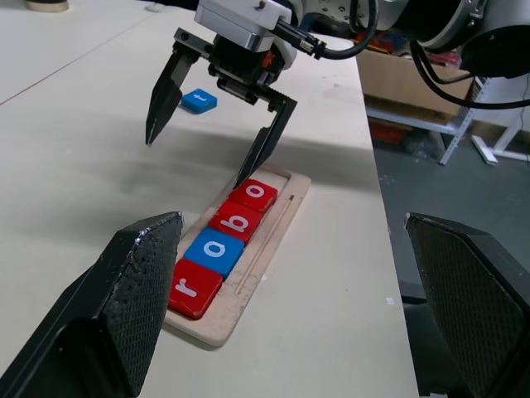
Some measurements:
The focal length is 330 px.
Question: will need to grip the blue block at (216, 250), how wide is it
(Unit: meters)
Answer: 0.034 meters wide.

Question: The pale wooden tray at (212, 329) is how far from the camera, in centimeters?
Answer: Roughly 19.2 centimeters from the viewpoint.

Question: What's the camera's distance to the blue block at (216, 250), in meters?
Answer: About 0.229 meters from the camera.

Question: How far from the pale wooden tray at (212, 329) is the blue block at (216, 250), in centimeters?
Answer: 5.5 centimeters or so.

